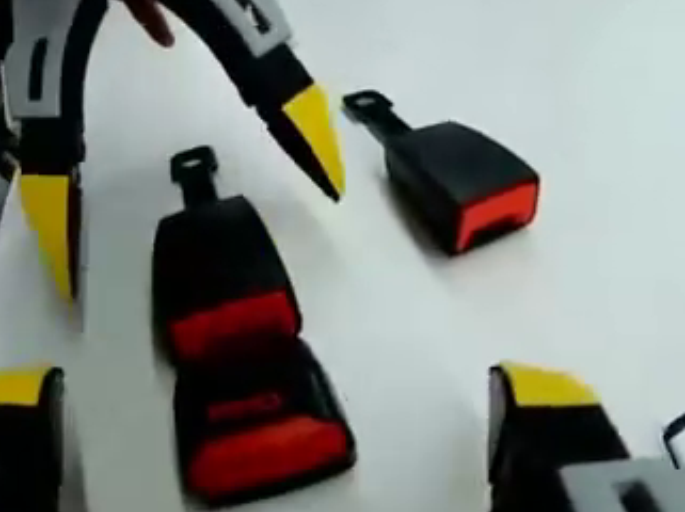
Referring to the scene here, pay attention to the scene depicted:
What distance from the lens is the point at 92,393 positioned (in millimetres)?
151

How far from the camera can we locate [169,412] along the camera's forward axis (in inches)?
5.85

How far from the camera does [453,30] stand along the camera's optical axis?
1.274ft

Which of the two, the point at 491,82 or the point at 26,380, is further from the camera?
the point at 491,82

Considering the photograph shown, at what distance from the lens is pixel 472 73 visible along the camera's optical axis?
321 mm

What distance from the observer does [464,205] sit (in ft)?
0.575

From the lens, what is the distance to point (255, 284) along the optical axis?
15.1 centimetres

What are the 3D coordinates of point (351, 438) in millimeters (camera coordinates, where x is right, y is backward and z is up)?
(4, -122, -52)

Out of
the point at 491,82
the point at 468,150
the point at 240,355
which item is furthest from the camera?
the point at 491,82

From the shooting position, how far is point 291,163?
0.251m

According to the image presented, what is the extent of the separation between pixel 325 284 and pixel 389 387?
0.177 ft

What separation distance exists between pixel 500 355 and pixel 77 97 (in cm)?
19.0

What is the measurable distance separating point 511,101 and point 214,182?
208 mm

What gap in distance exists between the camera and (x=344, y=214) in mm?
218

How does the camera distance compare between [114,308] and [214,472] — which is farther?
[114,308]

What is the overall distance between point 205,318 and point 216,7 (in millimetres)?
122

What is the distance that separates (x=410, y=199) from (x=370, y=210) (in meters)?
0.021

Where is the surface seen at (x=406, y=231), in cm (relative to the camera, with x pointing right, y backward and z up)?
(3.0, -20.8, 1.1)

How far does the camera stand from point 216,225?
177 millimetres

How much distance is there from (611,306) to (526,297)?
0.134 feet

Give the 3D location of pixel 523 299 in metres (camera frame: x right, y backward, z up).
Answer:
(0.075, -0.176, -0.020)

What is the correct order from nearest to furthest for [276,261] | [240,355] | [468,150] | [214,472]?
[214,472] → [240,355] → [276,261] → [468,150]
